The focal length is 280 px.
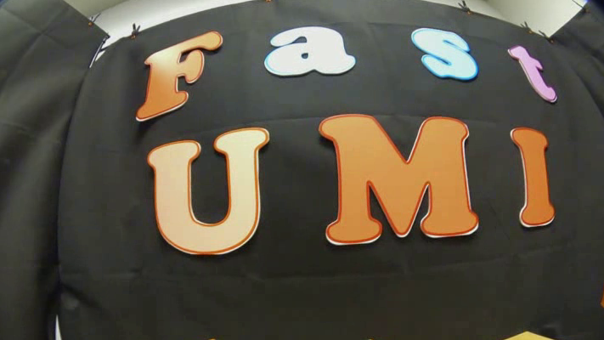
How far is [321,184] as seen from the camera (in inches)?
25.31

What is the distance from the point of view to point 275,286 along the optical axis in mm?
584

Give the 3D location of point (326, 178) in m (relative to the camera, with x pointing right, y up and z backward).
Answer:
(0.059, -0.023, -0.646)

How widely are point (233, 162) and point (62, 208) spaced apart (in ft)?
2.182

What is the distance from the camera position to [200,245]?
2.024 ft

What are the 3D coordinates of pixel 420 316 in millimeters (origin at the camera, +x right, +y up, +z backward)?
(313, -402, -545)

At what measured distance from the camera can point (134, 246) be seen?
24.43 inches

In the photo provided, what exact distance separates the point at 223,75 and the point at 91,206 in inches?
23.85

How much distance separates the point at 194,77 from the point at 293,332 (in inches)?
33.81

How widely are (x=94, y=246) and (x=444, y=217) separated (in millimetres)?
997

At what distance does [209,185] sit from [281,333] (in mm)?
464

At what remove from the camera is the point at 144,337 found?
54.8 cm

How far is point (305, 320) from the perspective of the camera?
56.0 cm

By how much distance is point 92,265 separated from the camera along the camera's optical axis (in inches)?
23.81

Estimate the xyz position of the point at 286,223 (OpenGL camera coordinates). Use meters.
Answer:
(-0.036, -0.140, -0.620)

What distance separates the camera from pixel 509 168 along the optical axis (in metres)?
0.630

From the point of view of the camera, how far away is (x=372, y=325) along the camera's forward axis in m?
0.548

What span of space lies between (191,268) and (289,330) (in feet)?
1.009
